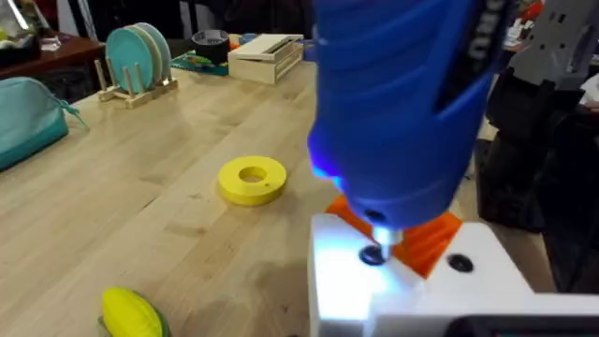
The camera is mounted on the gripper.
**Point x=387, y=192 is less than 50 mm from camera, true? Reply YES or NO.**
NO

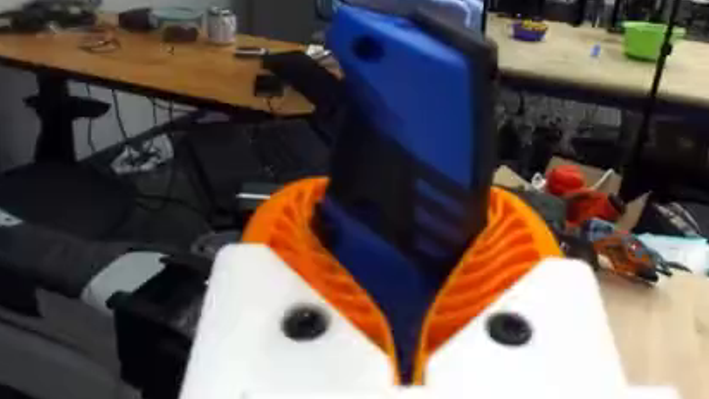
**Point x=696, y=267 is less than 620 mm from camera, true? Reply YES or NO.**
NO

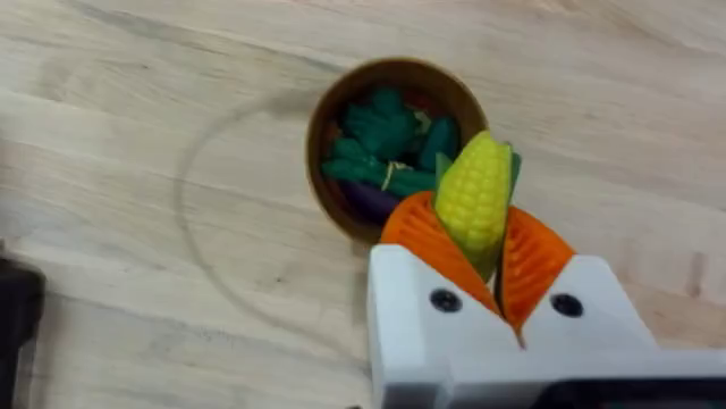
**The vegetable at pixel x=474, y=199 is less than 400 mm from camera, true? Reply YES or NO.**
YES

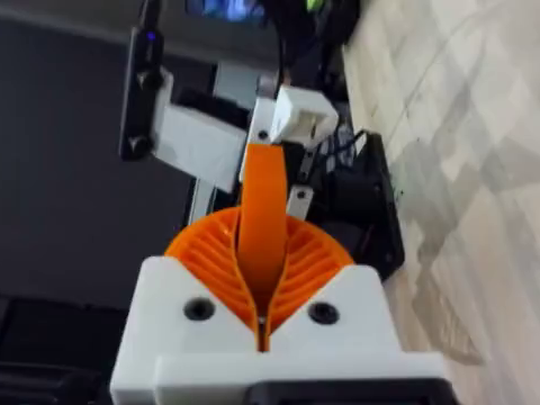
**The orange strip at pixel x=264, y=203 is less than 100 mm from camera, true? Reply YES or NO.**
NO

